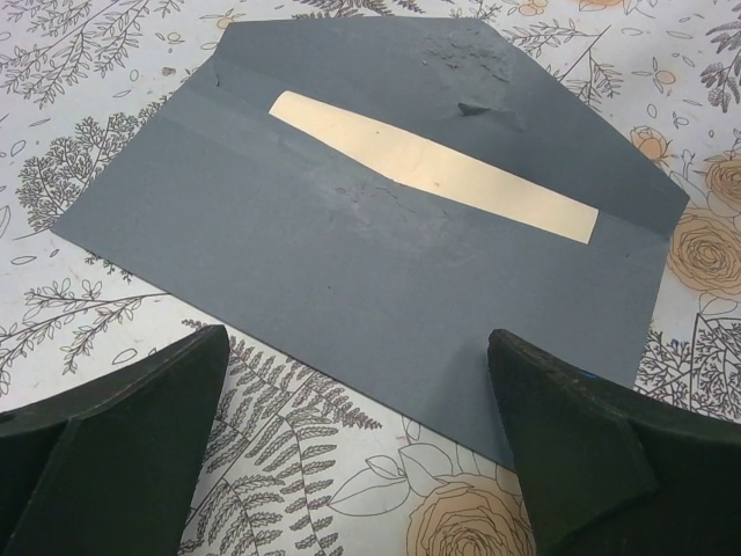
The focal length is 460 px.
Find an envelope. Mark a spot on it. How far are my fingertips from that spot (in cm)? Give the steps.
Where the fingertips would meet: at (357, 337), depth ≈ 14.9 cm
Envelope: at (374, 191), depth ≈ 18.6 cm
Forward = object depth − fingertip depth = 18.6 − 14.9 = 3.7 cm
Right of the fingertips ≈ 0.7 cm
Down from the fingertips ≈ -5.5 cm
Straight-line distance = √(forward² + right² + down²) = √(3.7² + 0.7² + (-5.5)²) = 6.7 cm
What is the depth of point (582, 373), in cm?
10.0
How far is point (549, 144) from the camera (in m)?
0.192
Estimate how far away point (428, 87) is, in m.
0.204
